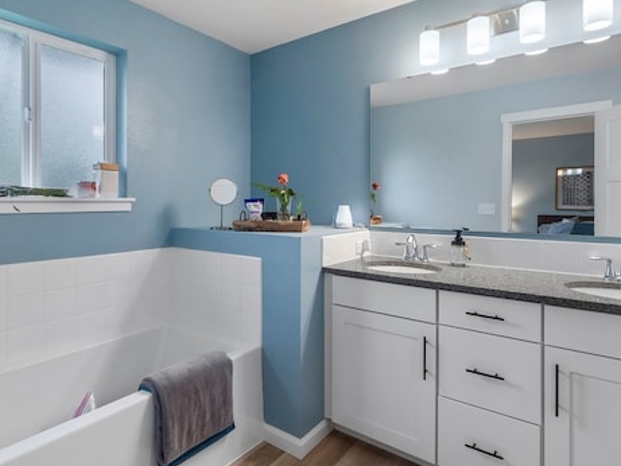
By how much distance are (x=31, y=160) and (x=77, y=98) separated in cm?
45

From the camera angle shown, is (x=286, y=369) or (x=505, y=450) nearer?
(x=505, y=450)

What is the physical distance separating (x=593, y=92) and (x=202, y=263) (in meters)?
2.11

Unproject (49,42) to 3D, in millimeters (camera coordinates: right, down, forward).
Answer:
(-1383, -1007, 1905)

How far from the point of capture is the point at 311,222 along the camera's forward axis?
2.71 metres

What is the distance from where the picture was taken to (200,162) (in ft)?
8.49

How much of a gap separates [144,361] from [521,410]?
1.92 metres

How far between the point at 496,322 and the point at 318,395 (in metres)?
0.95

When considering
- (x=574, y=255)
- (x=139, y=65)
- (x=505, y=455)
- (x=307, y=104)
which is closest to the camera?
(x=505, y=455)

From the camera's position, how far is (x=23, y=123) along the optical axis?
185 cm

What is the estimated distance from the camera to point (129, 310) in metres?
2.22

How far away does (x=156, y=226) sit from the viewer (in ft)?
7.71

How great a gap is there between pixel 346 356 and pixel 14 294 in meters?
1.61

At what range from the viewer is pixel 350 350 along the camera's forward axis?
191 cm

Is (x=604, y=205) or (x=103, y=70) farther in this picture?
(x=103, y=70)

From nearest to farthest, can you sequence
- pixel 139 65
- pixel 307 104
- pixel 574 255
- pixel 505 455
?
1. pixel 505 455
2. pixel 574 255
3. pixel 139 65
4. pixel 307 104

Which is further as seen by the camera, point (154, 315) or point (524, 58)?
point (154, 315)

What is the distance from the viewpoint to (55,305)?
189cm

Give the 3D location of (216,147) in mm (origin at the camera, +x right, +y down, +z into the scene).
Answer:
(-684, -617, 2700)

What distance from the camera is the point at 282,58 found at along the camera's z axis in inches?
108

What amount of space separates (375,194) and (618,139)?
116cm

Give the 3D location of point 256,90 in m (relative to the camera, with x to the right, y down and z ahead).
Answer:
(-0.42, -1.10, 2.90)

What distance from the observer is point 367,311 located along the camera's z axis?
72.6 inches
